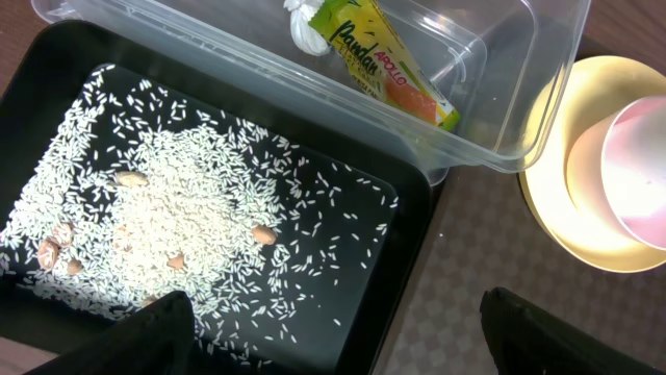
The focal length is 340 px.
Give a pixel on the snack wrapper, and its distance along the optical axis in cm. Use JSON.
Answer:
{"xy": [387, 65], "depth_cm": 24.9}

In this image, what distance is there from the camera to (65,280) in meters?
0.23

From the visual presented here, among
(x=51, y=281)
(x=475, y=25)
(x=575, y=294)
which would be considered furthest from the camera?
(x=575, y=294)

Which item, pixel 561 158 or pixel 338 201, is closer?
pixel 338 201

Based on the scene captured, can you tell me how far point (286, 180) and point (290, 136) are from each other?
34mm

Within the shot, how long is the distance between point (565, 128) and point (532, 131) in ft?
0.49

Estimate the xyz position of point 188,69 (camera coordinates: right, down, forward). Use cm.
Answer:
(-9.6, -7.8, 22.1)

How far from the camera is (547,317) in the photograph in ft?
0.24

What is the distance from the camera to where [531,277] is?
0.943 ft

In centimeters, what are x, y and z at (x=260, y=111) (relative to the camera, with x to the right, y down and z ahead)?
(-5.3, -5.5, 24.5)

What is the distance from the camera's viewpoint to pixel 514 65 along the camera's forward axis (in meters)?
0.23

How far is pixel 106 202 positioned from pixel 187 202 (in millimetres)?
55

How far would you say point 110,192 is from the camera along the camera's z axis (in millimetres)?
239

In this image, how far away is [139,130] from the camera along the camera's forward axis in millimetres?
245

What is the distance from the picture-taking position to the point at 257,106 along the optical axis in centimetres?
24.0

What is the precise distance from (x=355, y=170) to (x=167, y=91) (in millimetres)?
153

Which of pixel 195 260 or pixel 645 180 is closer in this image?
pixel 195 260

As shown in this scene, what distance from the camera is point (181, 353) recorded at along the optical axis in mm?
89

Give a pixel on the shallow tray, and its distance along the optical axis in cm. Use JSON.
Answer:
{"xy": [57, 77], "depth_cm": 22.4}
